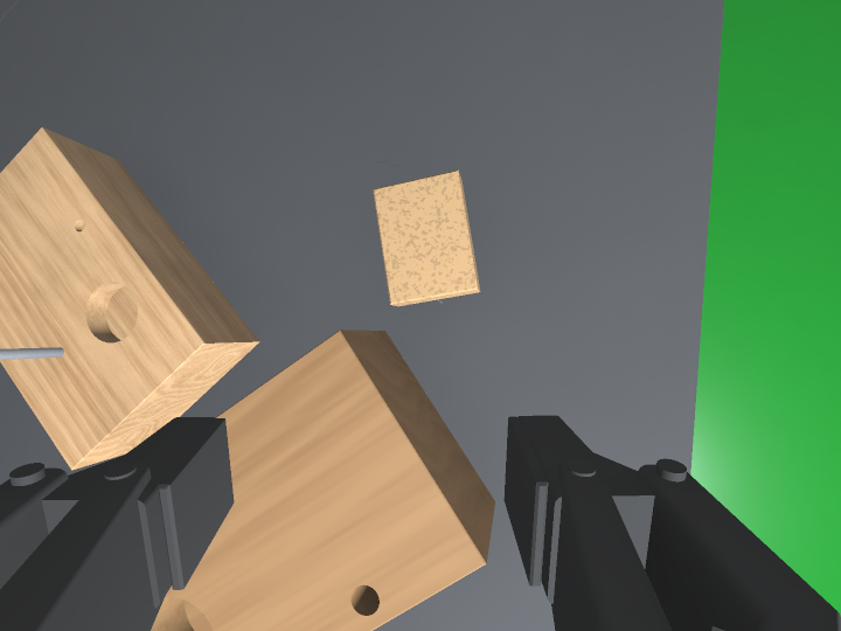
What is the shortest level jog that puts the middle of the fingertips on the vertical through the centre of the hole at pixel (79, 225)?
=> about 20.7 cm
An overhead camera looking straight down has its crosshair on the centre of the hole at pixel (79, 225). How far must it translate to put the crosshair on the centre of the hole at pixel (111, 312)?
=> about 5.0 cm
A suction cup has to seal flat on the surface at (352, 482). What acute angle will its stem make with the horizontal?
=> about 90 degrees
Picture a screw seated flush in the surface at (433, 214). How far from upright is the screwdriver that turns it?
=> about 0 degrees
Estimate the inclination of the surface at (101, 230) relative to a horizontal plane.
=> about 0 degrees
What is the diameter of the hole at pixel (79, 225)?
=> about 0.6 cm
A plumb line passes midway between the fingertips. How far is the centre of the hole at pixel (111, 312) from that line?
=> about 17.4 cm
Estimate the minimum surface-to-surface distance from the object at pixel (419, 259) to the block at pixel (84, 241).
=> about 8.6 cm
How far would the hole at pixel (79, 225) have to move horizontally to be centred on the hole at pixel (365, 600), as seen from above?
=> about 22.9 cm
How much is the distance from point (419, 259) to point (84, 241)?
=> about 17.3 cm
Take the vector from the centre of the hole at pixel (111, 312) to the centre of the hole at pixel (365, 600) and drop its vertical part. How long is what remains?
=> about 18.4 cm
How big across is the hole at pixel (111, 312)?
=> about 3.1 cm
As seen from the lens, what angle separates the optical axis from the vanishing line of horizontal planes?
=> about 78 degrees
